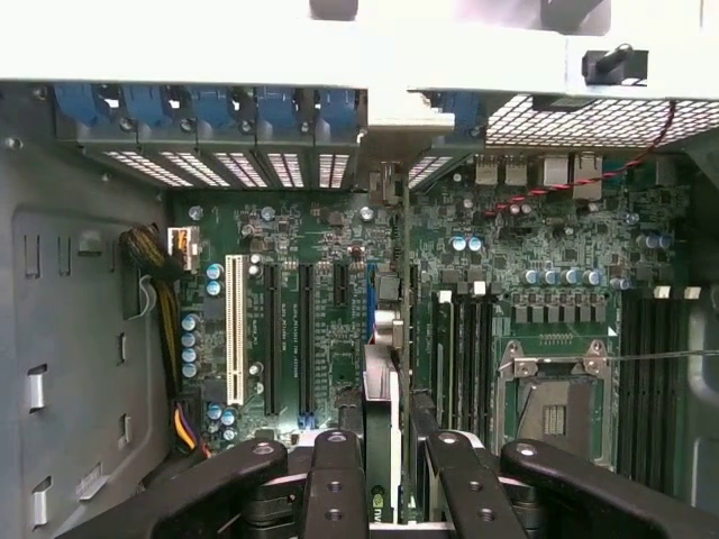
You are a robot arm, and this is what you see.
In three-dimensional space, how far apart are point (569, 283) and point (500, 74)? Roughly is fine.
19 cm
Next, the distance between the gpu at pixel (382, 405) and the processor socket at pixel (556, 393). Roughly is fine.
19 cm
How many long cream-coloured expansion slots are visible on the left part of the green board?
There is one long cream-coloured slot.
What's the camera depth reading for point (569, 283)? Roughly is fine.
27 cm
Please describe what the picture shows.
A black gripper holds an upright card over a green circuit board inside an open grey metal computer case, with blue clips and perforated metal covers along the upper edge.
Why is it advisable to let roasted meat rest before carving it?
Resting allows the juices to redistribute, so that the meat stays moist when it is cut.
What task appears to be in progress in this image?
Installing or removing a computer expansion card
